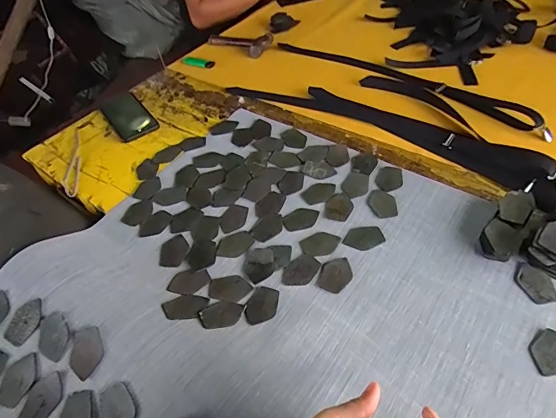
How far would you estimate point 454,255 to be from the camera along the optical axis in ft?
1.716

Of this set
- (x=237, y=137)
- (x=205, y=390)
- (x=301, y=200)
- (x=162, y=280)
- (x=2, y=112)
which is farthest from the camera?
(x=2, y=112)

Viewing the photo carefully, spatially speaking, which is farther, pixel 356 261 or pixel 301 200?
pixel 301 200

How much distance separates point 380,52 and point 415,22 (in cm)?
15.5

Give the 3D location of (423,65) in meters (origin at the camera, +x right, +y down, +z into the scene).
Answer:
(0.315, -0.310, 0.840)

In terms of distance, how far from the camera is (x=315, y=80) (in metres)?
0.830

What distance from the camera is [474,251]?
525mm

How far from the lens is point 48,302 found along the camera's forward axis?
1.574 ft

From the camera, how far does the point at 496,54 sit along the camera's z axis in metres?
0.824

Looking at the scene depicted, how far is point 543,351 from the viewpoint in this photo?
0.430m

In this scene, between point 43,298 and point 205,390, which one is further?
point 43,298

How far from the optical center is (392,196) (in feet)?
1.956

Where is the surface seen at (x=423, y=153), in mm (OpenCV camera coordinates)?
(247, -94, 662)

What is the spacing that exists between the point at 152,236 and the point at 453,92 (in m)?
0.617

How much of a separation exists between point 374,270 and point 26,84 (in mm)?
2544

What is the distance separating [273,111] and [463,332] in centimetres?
52.1

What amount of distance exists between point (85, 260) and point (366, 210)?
405 millimetres

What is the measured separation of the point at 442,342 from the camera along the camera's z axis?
17.69 inches

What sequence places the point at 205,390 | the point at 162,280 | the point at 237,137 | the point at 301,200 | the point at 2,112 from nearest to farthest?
the point at 205,390 → the point at 162,280 → the point at 301,200 → the point at 237,137 → the point at 2,112

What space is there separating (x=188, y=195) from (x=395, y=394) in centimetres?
41.0

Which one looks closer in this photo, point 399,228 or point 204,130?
point 399,228

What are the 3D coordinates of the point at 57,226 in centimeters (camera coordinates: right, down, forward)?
(-35.4, 2.8, 63.0)

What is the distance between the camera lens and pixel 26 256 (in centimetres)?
52.8
